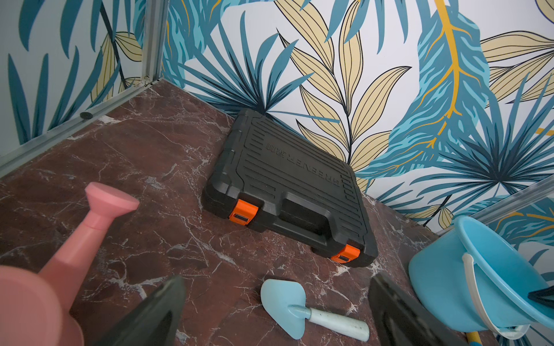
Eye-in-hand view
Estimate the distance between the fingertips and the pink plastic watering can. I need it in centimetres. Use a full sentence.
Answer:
The distance separating the pink plastic watering can from the fingertips is 14.4 cm.
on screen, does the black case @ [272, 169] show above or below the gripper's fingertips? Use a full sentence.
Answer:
The black case @ [272, 169] appears above the gripper's fingertips in the photo.
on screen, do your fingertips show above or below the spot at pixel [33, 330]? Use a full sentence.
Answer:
The fingertips appear above the spot at pixel [33, 330] in the camera image.
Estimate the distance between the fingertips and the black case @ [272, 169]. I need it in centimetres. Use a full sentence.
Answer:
The distance separating the black case @ [272, 169] from the fingertips is 29.3 cm.
